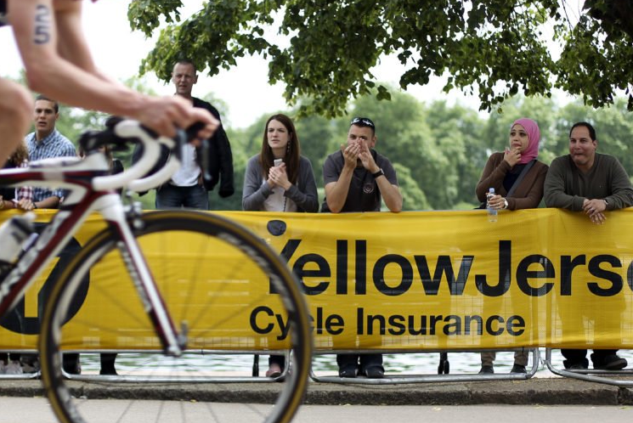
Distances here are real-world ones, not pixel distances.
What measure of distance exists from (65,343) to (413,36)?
12.3 m

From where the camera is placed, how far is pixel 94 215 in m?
4.85

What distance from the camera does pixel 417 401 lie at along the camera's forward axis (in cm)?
847

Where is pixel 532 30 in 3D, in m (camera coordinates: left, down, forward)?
(-3.71, -3.11, 20.90)

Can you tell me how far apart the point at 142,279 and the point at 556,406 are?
14.9 feet

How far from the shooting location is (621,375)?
9.17m

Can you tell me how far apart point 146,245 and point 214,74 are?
13.8 m

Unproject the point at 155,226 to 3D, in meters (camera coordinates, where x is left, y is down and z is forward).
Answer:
(0.59, 0.06, 4.51)

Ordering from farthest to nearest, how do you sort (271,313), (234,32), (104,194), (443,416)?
(234,32)
(443,416)
(271,313)
(104,194)

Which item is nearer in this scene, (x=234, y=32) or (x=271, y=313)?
(x=271, y=313)

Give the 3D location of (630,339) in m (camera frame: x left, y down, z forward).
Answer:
(-2.36, 0.96, 9.17)

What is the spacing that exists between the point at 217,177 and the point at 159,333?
4.41m

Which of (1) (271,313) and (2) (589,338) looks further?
(2) (589,338)

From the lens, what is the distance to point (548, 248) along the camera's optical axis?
30.1 feet

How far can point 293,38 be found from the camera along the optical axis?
1722 centimetres

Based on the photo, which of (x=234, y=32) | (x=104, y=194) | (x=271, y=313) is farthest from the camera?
(x=234, y=32)

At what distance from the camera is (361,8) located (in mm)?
16752

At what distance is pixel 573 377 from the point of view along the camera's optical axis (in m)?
9.02

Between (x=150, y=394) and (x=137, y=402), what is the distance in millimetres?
716

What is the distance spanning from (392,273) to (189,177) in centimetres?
189

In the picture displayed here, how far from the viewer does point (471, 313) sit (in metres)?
9.17

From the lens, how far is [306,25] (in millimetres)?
17176

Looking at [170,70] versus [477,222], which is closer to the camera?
[477,222]
